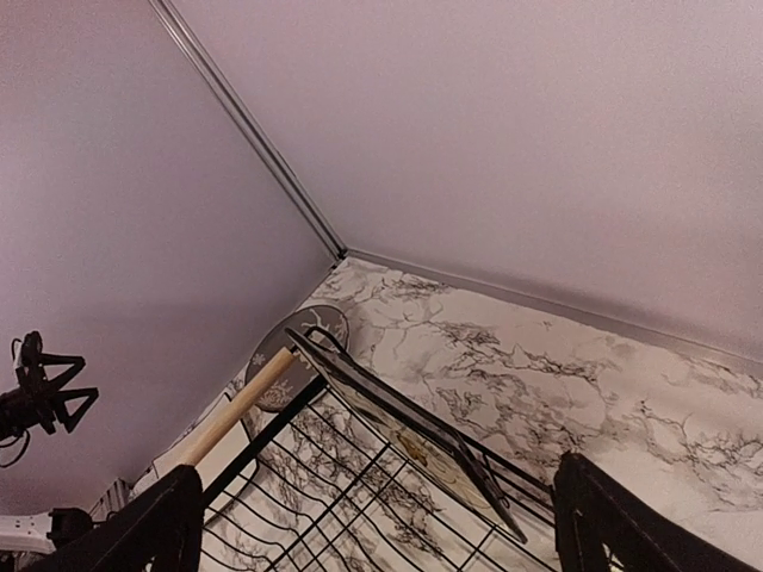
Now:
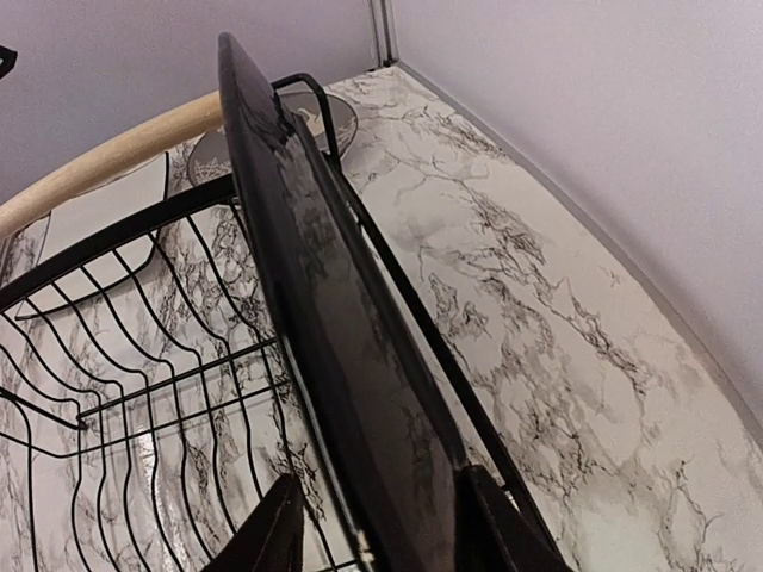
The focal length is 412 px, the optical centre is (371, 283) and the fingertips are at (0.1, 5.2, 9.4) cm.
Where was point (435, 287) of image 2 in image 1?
[442, 395]
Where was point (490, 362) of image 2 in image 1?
[493, 418]
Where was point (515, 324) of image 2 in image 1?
[498, 389]
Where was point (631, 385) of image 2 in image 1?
[584, 380]
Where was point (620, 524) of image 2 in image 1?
[619, 459]
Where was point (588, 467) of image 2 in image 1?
[580, 440]
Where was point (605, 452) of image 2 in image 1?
[586, 426]
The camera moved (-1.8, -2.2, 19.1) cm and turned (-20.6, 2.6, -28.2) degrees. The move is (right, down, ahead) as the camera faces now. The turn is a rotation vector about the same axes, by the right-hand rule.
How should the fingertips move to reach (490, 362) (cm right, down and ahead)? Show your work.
In image 1: (493, 418)
Lens distortion: small
Without the rotation = (493, 418) rotated by (20.6, -2.6, 28.2) degrees = (428, 304)
Disparity in x = 428 - 490 = -62 px
Pixels from centre = 428 - 371 = 57 px
Depth = (focal length · move right - pixels from centre · move ahead) / disparity = (412 · (-1.8) - 57 · 19.1) / (-62) = (-741.6 - 1088.7) / (-62) = -1830.3 / (-62) = 29.5 cm
Right of the camera ≈ 8.9 cm
Down from the camera ≈ 5.9 cm
From the fingertips = (right, down, depth) - fingertips = (8.9, 5.9, 29.5) - (0.1, 5.2, 9.4) = (8.8, 0.7, 20.1) cm
Between the fingers? no
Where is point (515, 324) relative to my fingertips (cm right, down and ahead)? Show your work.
In image 1: (498, 389)
Lens distortion: small
Without the rotation = (498, 389) rotated by (20.6, -2.6, 28.2) degrees = (446, 284)
Disparity in x = 446 - 515 = -69 px
Pixels from centre = 446 - 371 = 75 px
Depth = (focal length · move right - pixels from centre · move ahead) / disparity = (412 · (-1.8) - 75 · 19.1) / (-69) = (-741.6 - 1432.5) / (-69) = -2174.1 / (-69) = 31.5 cm
Right of the camera ≈ 11.5 cm
Down from the camera ≈ 3.3 cm
From the fingertips = (right, down, depth) - fingertips = (11.5, 3.3, 31.5) - (0.1, 5.2, 9.4) = (11.4, -1.9, 22.1) cm
Between the fingers? no
